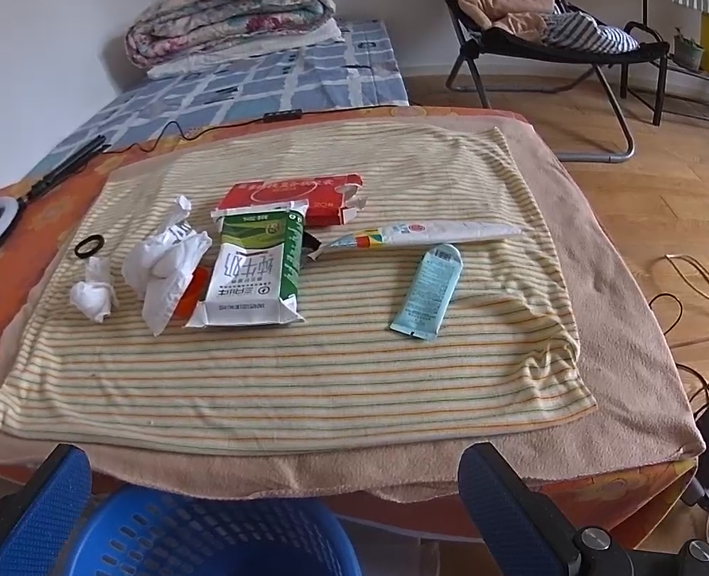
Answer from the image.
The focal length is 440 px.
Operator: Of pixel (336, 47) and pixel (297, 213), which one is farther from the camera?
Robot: pixel (336, 47)
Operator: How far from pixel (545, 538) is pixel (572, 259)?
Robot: 37.6 cm
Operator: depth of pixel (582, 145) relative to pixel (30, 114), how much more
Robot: 31.5 cm
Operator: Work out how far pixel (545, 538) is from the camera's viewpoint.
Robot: 7.0 cm
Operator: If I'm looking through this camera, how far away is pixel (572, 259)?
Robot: 39.2 cm
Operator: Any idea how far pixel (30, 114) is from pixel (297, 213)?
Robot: 106.3 cm
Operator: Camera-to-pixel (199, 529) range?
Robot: 38.7 cm
